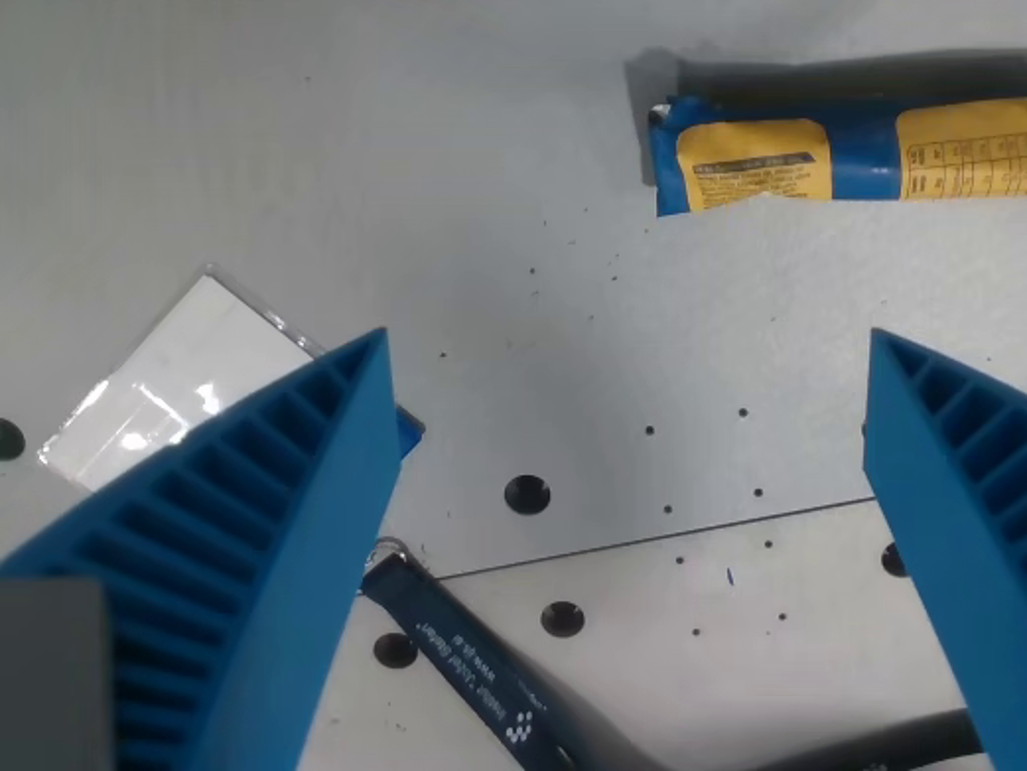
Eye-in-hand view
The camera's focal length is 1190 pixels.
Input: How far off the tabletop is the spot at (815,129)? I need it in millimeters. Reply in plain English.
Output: It's 28 mm up.
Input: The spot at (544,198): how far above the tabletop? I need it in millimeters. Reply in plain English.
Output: Its height is 0 mm.
